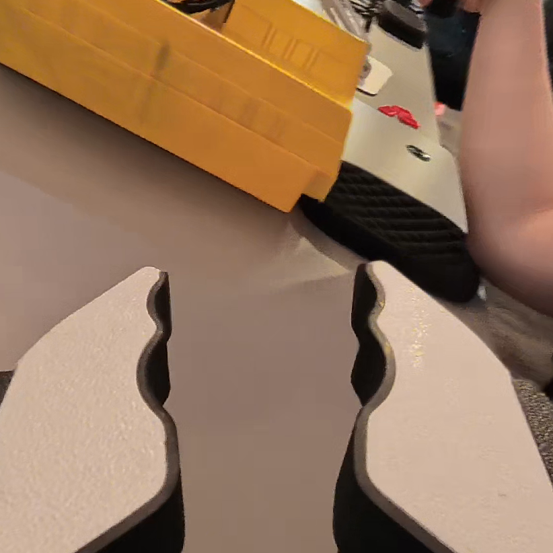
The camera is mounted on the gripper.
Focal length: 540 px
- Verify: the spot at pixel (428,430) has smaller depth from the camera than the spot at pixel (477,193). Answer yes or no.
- Yes
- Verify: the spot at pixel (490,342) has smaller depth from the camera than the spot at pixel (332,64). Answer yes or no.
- Yes
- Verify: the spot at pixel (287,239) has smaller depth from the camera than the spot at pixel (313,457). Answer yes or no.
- No
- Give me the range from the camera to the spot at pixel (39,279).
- 0.29 m
